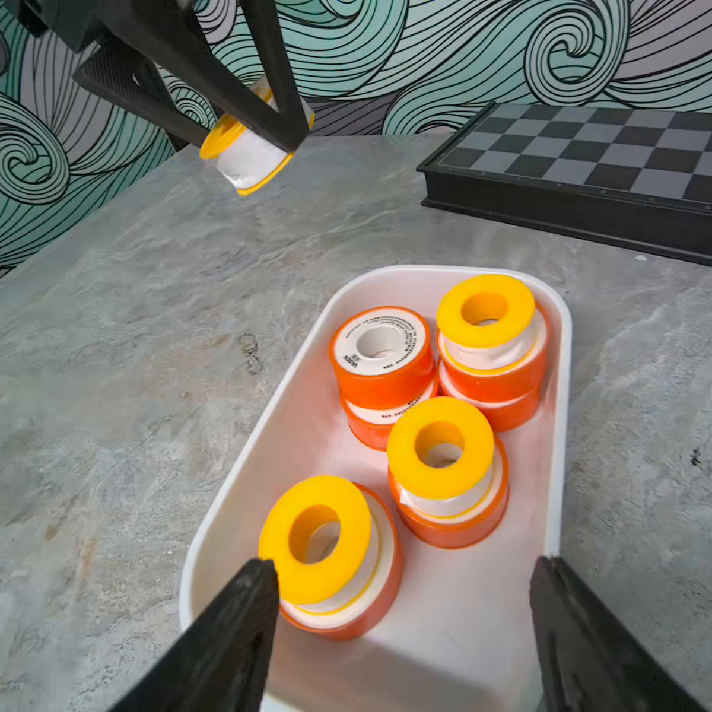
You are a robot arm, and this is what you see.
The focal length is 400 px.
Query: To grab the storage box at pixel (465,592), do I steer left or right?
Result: right
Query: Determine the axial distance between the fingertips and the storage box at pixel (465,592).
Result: around 7.3cm
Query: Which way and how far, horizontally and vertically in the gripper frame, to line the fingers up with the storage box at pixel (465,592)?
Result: right by 3.5cm, then down by 11.2cm
